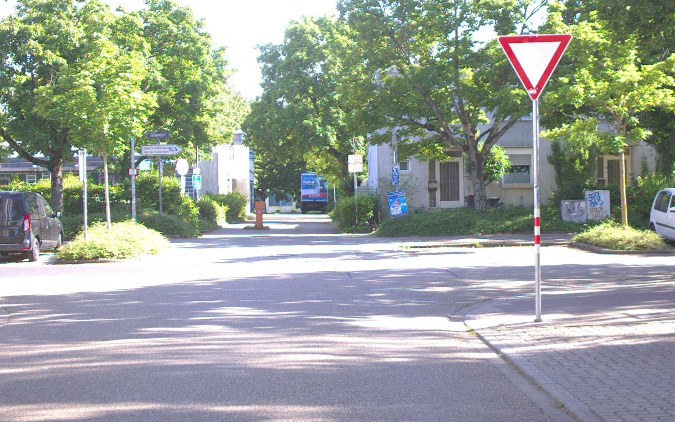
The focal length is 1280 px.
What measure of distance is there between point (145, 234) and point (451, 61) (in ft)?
45.2

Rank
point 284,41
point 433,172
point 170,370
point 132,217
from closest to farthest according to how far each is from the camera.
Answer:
point 170,370, point 132,217, point 433,172, point 284,41

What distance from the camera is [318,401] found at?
942 centimetres

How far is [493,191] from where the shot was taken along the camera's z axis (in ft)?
142

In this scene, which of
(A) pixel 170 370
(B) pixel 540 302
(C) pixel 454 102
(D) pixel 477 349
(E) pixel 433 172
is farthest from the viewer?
(E) pixel 433 172

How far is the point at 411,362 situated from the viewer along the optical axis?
11730 millimetres

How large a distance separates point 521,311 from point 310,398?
731 cm

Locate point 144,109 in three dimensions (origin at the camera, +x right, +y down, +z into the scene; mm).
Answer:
(-5040, -2629, 33455)

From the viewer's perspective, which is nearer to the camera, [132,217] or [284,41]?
[132,217]

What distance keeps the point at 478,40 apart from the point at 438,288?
2253 centimetres

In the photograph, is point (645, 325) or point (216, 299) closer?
point (645, 325)

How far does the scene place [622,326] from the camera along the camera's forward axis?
13.6 meters

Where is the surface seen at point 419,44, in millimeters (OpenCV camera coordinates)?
(2653, -5379, 41758)

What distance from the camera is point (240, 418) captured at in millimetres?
8853

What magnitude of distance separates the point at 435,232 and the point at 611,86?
8477 mm

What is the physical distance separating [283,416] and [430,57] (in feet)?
128

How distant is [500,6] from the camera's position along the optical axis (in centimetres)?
4034

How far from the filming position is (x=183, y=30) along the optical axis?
134ft

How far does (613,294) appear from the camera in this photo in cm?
1821

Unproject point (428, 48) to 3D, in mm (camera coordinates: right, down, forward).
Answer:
(3026, -5371, 42548)

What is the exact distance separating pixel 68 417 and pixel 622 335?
6.11m

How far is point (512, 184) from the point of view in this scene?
52.0 metres

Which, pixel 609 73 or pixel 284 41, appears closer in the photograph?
pixel 609 73
